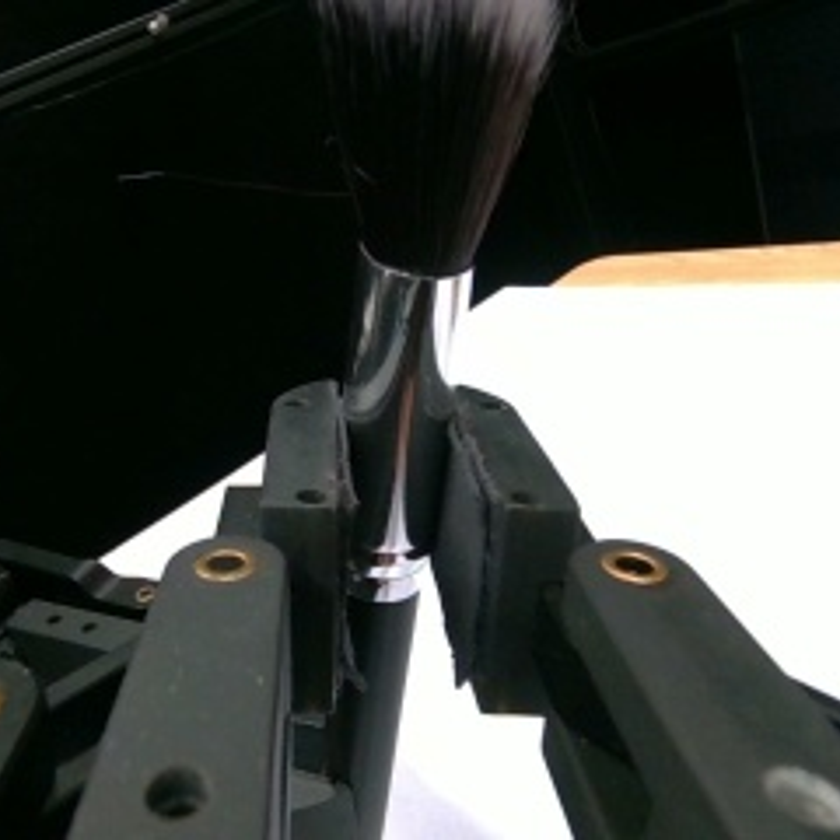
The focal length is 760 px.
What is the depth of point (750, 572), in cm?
26.0
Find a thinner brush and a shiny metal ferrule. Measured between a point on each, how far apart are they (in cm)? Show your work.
Thinner brush: at (432, 61), depth ≈ 6.8 cm
Shiny metal ferrule: at (411, 306), depth ≈ 8.7 cm
Offset across the image ≈ 1.9 cm
Depth offset = 8.7 - 6.8 = 1.9 cm
Total distance = sqrt(offset across the image^2 + depth offset^2) = sqrt(1.9^2 + 1.9^2) = 2.7 cm
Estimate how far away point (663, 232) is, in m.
1.46
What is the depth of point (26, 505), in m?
1.06
